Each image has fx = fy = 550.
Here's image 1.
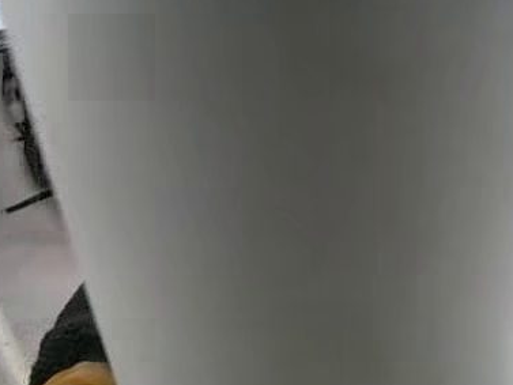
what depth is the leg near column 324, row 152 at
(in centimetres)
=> Around 6.7cm.
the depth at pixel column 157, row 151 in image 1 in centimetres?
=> Somewhere near 7.2cm.
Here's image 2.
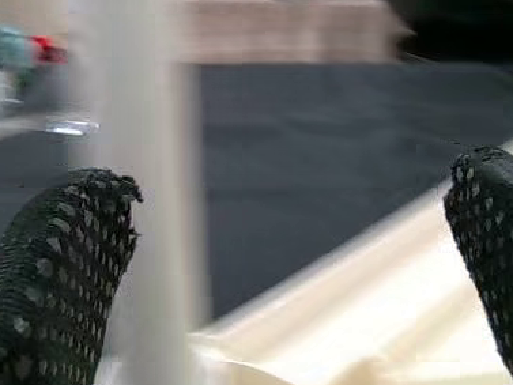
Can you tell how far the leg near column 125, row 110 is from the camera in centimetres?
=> That's 16.1cm.
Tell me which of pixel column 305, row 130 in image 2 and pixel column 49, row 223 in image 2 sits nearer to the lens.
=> Pixel column 49, row 223 in image 2 is closest.
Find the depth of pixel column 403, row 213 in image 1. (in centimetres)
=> Looks like 7.1cm.
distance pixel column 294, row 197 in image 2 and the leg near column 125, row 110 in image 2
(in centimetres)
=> It comes to 25.8cm.
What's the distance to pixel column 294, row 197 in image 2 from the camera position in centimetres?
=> Around 40.8cm.
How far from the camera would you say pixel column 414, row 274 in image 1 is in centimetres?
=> Around 7.5cm.
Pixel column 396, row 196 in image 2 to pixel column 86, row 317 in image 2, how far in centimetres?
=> They're about 35.5cm apart.
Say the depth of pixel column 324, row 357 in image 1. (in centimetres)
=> Depth: 8.2cm.
